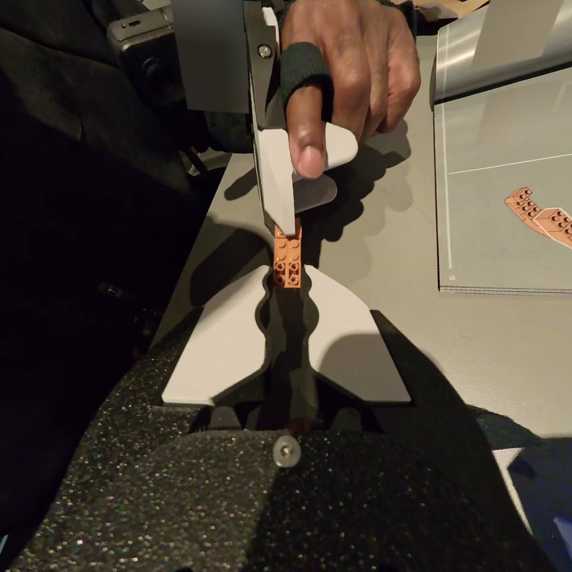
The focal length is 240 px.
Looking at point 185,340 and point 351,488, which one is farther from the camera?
point 185,340

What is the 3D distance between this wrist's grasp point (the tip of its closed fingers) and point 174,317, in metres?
0.15

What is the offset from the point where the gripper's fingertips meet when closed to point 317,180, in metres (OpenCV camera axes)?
(0.024, -0.073, 0.043)

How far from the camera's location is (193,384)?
0.07 meters

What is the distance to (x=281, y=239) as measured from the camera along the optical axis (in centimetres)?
14.6

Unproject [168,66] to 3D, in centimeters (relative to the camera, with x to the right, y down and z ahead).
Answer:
(-7.9, -14.8, 16.2)

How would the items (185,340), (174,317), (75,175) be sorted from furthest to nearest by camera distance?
(174,317) → (75,175) → (185,340)

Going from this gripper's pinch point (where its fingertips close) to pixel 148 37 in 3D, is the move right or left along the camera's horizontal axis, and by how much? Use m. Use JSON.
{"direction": "left", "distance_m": 0.084}

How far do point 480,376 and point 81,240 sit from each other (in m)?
0.28

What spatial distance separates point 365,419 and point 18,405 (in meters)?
0.23

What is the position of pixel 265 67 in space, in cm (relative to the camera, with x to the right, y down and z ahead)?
(-1.0, -11.1, 12.1)

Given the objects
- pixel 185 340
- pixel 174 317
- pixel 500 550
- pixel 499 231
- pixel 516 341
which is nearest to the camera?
pixel 500 550

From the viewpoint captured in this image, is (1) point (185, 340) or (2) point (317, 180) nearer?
(1) point (185, 340)

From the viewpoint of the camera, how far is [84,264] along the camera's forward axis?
18.8 cm

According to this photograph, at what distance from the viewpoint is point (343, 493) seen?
44 millimetres

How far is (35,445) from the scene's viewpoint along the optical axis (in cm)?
17.0

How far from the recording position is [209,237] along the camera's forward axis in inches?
10.68

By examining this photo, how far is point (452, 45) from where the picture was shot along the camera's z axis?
19.0 centimetres

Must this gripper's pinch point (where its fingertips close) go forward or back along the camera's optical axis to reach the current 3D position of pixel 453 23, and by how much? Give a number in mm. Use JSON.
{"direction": "forward", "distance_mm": 46}

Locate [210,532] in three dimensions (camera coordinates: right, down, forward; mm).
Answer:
(-12, 41, 40)

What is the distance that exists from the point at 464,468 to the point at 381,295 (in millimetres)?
118

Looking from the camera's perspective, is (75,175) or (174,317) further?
(174,317)

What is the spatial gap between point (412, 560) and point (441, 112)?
0.28 meters

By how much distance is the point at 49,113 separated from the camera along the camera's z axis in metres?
0.17

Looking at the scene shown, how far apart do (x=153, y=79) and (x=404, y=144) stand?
20.4 centimetres

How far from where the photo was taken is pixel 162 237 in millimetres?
248

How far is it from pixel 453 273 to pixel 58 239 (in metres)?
0.27
